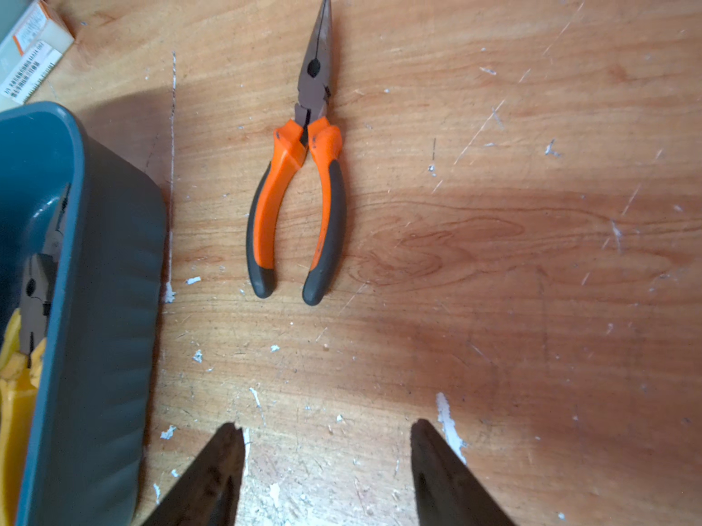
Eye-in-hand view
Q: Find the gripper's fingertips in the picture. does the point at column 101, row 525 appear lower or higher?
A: Lower
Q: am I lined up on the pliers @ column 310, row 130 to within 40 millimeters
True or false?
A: False
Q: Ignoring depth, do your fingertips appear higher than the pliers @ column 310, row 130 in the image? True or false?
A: False
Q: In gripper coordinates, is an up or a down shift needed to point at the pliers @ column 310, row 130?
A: up
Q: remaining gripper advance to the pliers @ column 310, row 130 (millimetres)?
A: 112
